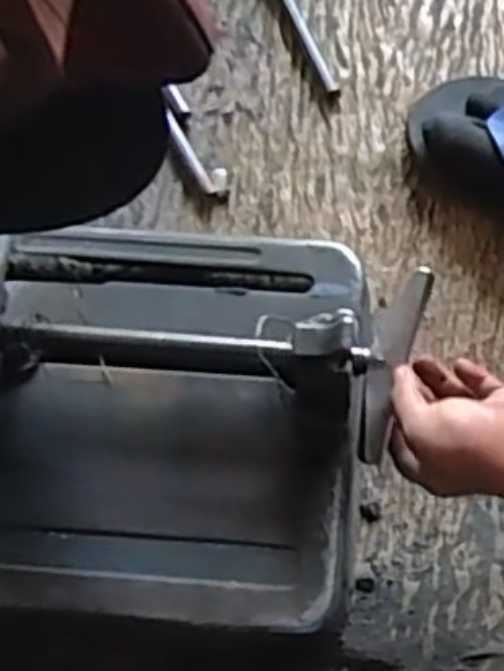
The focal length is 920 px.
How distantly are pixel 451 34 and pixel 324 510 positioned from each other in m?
0.405

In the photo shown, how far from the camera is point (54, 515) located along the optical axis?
57.0 centimetres

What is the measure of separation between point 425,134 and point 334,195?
0.261 feet

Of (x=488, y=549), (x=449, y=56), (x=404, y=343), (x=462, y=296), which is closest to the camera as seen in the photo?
(x=404, y=343)

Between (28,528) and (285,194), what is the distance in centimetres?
30.7

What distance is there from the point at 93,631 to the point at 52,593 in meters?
0.052

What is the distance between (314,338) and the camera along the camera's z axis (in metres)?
0.525

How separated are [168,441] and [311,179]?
244 mm

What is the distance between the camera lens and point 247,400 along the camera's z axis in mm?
580

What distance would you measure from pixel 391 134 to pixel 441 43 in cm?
8.9

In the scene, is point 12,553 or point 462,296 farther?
point 462,296

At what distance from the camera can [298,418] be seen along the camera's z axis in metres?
0.569

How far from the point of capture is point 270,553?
549 millimetres

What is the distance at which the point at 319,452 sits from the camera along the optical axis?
0.559 m

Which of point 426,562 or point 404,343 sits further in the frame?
point 426,562

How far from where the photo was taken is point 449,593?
1.931 ft

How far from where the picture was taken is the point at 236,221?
703mm

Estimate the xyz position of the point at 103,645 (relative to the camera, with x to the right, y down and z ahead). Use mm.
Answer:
(-96, 199, 586)

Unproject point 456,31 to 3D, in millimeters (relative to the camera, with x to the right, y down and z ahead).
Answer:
(160, -235, 742)

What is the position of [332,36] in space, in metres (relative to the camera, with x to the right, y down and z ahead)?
(0.064, -0.228, 0.745)

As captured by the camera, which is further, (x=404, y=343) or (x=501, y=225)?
(x=501, y=225)

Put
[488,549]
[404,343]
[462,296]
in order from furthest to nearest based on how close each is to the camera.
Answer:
[462,296] > [488,549] > [404,343]

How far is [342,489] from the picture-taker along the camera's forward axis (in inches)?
21.66
